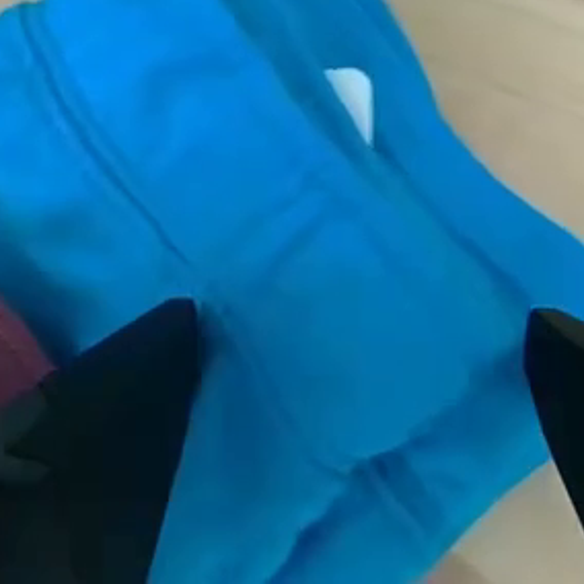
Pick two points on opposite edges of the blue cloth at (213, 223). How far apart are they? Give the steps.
Actual size ≈ 13.2 cm
Endpoints: (27, 5), (468, 523)
Apparent size = √((468 − 27)² + (523 − 5)²) = 680 px
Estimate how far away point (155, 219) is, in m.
0.113
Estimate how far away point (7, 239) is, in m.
0.118
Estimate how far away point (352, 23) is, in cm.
15.7
